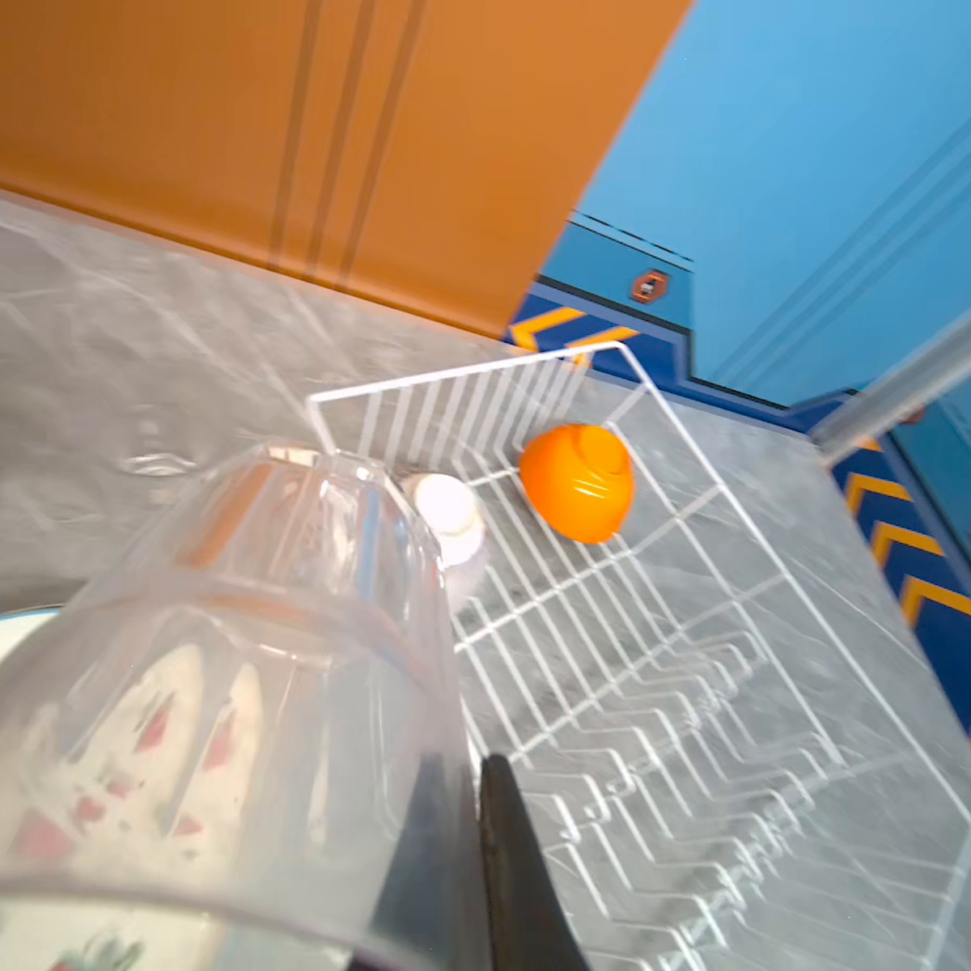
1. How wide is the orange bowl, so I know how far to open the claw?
Best guess: 10.0 cm.
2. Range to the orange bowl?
It's 48.0 cm away.
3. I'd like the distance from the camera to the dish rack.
The depth is 44.9 cm.
